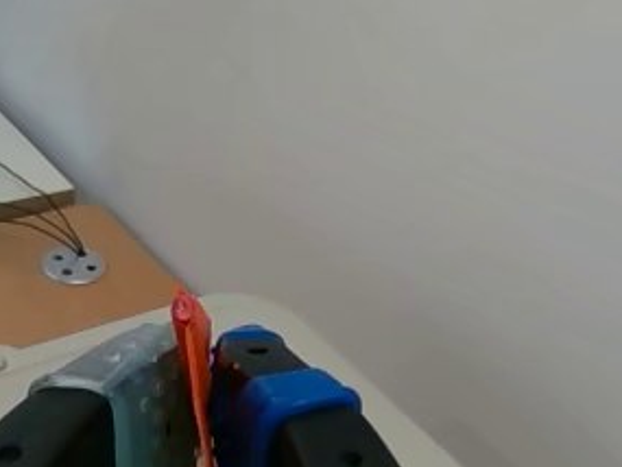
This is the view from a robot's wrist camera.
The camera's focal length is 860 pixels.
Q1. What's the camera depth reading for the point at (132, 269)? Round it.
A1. 102 cm, roughly.

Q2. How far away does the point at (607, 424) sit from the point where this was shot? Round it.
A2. Roughly 62 cm.

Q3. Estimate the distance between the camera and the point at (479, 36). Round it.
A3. Roughly 65 cm from the viewpoint.

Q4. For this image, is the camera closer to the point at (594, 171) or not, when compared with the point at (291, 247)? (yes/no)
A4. Yes

